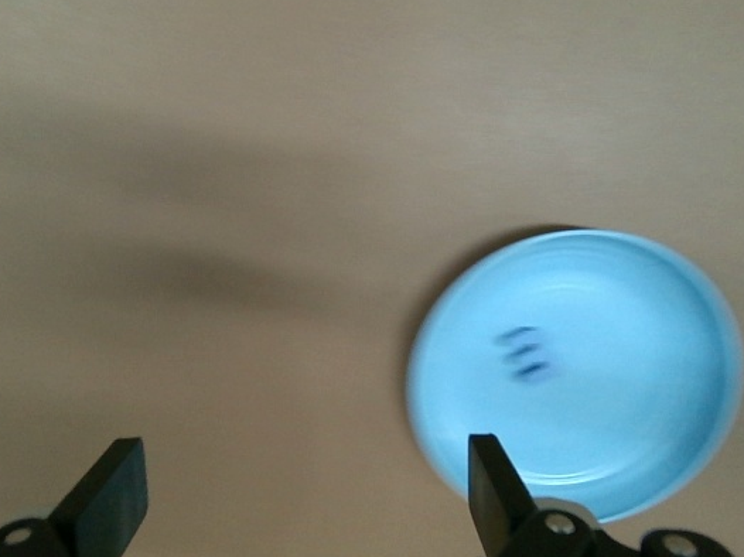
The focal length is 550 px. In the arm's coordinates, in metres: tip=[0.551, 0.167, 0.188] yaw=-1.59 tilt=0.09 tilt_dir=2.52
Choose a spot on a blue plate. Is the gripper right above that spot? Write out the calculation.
Blue plate: pixel (587, 347)
Spot straight below the gripper: (338, 283)
Gap right in the picture ≈ 0.158 m
Gap up in the picture ≈ -0.042 m
Picture right, in the arm's axes = (cos(yaw), sin(yaw)) = (cos(-1.59), sin(-1.59)) = (-0.019, -1.000)
Picture up, in the arm's axes = (-sin(yaw), cos(yaw)) = (1.000, -0.019)
Move = gap right * picture right + gap up * picture up = 0.158 * (-0.019, -1.000) + (-0.042) * (1.000, -0.019) = (-0.045, -0.157) m
New position = tip + move = (0.551, 0.167) + (-0.045, -0.157) = (0.506, 0.010) m
Distance to move = sqrt((-0.045)^2 + (-0.157)^2) = 0.163 m
Lined up (within 0.02 m)? 0.163 >= 0.02, so no
